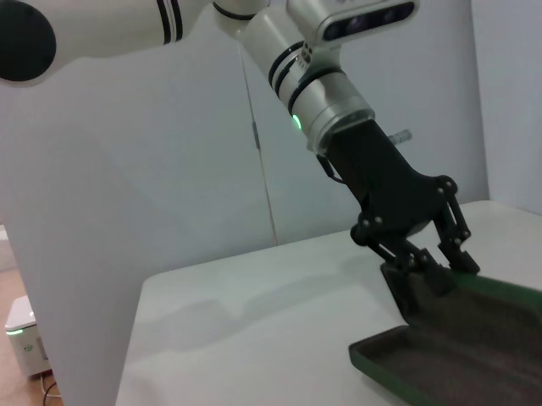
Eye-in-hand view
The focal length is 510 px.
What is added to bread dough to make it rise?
Yeast

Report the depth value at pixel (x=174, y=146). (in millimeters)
768

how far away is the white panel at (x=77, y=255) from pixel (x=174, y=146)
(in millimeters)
218

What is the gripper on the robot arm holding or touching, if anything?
It is touching the edge of a dark box-like object with green edges.

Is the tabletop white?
Yes, it is.

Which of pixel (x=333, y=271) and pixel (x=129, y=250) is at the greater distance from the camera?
pixel (x=129, y=250)

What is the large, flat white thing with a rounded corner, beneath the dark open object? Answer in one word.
Table

